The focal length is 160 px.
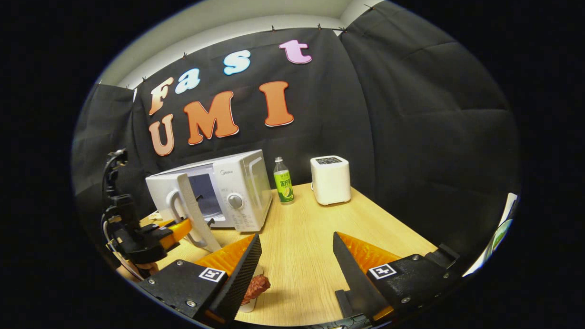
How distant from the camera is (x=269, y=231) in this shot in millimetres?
423

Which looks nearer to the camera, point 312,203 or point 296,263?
point 296,263

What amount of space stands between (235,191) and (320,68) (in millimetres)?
881

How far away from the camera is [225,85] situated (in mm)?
734

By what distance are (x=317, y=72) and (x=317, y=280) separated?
1.028 meters

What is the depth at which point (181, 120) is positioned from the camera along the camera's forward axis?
748mm

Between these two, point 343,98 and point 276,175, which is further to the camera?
point 343,98

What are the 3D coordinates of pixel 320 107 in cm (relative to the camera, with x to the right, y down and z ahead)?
(15.6, -36.0, 78.5)

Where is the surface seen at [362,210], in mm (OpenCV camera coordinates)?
(228, 168, 435)

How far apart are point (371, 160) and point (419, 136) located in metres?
0.358

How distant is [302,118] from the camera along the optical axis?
0.796 metres

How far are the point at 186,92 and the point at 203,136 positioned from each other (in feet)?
1.330

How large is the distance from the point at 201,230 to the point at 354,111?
925 millimetres

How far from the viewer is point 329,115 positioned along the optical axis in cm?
79.3

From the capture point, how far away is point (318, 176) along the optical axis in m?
0.508

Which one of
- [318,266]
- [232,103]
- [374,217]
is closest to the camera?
[318,266]

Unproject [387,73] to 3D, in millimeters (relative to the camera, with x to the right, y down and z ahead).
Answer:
(518, -574, 563)

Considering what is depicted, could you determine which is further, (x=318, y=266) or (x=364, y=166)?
(x=364, y=166)

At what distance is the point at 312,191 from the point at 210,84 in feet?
3.089

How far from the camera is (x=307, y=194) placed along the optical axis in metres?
0.685

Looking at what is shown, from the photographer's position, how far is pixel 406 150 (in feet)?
1.983

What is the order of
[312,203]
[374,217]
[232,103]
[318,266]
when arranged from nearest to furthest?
[318,266], [374,217], [312,203], [232,103]

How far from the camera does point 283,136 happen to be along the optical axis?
32.03 inches
